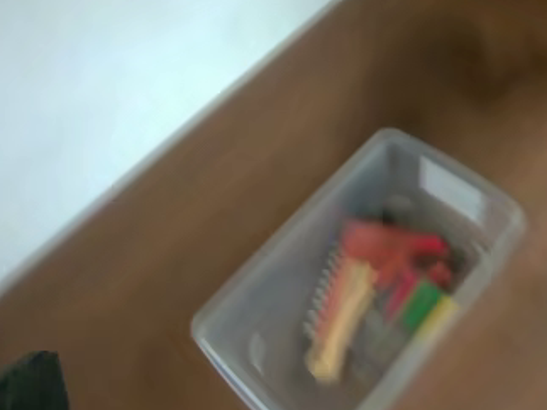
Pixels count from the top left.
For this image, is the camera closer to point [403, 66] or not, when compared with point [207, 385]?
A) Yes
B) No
B
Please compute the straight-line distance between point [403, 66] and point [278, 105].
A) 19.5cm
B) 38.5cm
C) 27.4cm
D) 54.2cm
A
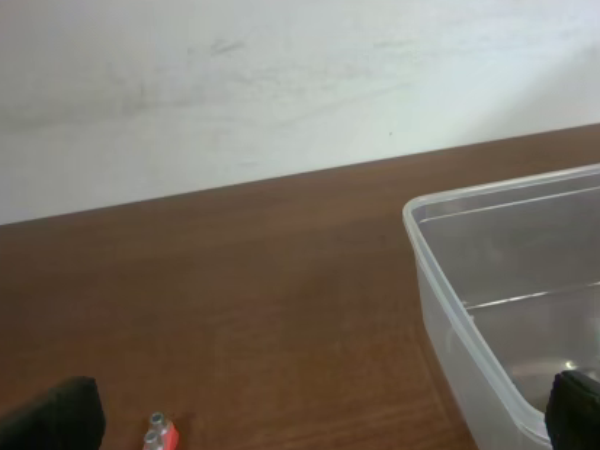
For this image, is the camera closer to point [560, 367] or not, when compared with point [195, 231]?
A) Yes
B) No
A
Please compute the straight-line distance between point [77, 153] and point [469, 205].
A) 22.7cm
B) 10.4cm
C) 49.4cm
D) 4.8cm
C
